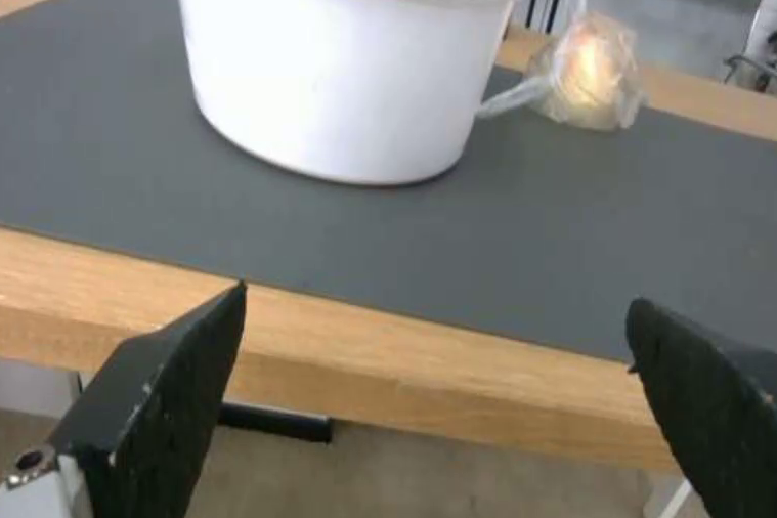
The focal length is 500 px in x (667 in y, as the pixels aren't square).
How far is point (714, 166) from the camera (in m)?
0.476
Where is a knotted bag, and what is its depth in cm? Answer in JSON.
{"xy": [591, 74], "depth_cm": 43.4}
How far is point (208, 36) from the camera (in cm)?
27.1
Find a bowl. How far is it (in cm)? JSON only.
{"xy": [341, 57], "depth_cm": 25.2}
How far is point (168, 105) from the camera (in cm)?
32.0
